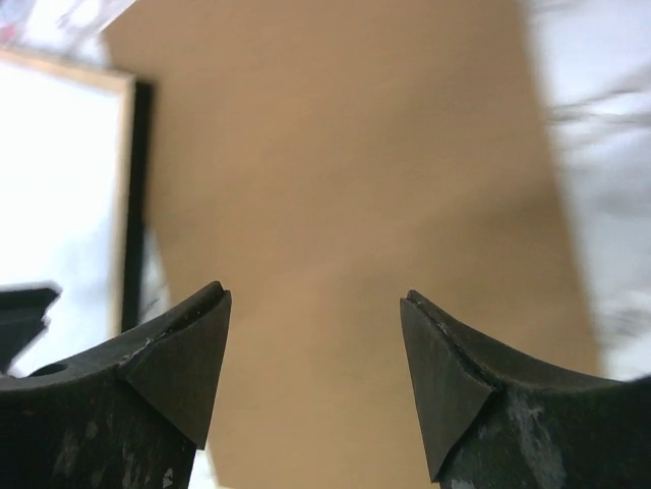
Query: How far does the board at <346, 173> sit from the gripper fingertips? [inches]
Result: Approximately 5 in.
